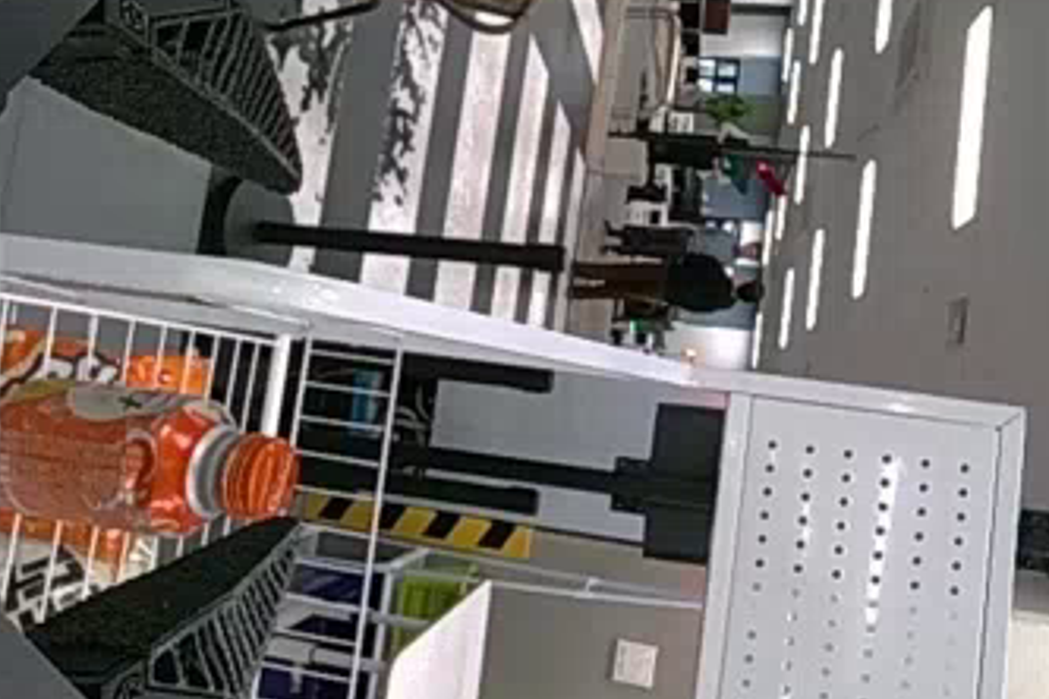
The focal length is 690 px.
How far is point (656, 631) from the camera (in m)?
2.050
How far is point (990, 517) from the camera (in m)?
0.444
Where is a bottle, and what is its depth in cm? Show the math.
Location: (127, 458)
Edges: (138, 530), (155, 392)
Span in pixels = sqrt((155 - 138)**2 + (530 - 392)**2) = 139 px
Physical span ~ 6.0 cm
Depth = focal length * physical span / span in pixels = 690 * 6.0 / 139 = 29.8 cm
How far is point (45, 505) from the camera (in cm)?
29.4
